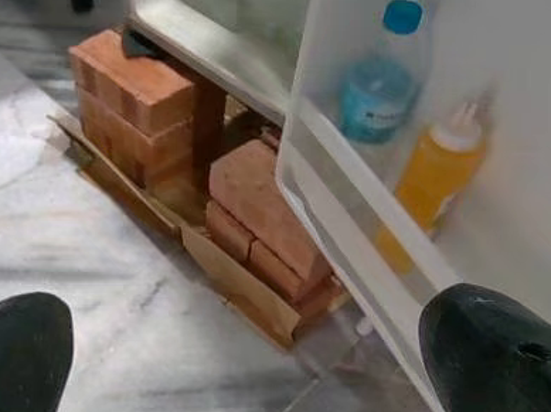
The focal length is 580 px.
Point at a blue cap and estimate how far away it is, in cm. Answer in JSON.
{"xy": [404, 12], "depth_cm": 44.9}
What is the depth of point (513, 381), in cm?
7.4
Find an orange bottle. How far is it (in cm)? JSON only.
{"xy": [448, 153], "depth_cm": 45.4}
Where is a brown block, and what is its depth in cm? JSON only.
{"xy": [228, 231], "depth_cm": 82.7}
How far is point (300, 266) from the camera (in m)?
0.757
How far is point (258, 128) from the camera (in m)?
1.046
